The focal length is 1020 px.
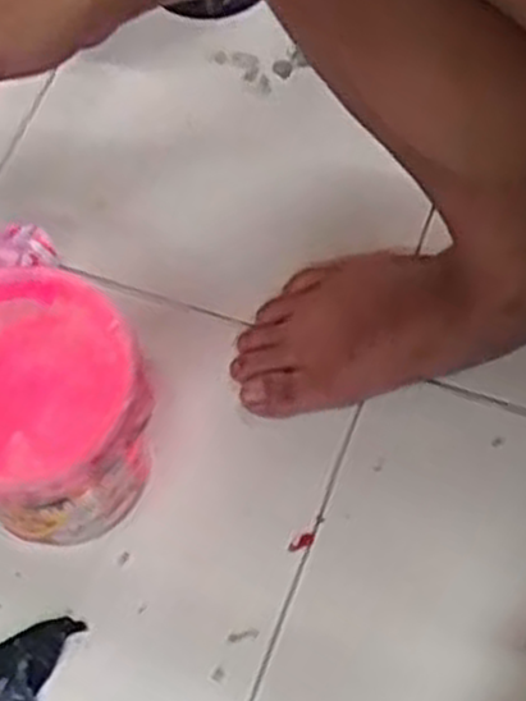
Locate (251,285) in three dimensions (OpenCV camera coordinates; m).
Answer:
(-0.008, -0.044, 0.714)

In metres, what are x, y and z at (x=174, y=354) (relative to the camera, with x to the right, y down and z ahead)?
(-0.056, 0.004, 0.651)

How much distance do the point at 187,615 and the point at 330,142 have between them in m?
0.355

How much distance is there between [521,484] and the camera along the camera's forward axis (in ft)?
2.034

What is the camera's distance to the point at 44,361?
1.736 ft

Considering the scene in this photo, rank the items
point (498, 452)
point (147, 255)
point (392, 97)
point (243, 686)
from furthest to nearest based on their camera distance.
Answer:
point (147, 255) > point (498, 452) > point (243, 686) > point (392, 97)

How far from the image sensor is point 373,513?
61.6 cm

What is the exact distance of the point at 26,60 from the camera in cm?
48.4

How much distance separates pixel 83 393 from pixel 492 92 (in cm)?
25.0

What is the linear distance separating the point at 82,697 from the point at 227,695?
0.082m

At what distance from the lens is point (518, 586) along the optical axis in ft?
1.944

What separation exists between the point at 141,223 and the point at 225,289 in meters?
0.079

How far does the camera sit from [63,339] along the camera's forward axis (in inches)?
21.10

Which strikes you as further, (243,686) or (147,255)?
(147,255)

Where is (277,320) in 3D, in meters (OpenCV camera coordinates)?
(0.009, -0.019, 0.663)

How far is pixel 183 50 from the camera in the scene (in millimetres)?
770

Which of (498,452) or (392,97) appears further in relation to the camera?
(498,452)

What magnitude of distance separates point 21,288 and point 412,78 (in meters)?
0.265

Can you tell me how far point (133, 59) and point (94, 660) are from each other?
43.2 cm

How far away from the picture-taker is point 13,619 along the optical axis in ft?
1.927

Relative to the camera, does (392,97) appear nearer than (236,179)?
Yes

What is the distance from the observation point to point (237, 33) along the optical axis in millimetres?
778

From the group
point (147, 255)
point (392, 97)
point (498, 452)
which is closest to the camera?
point (392, 97)
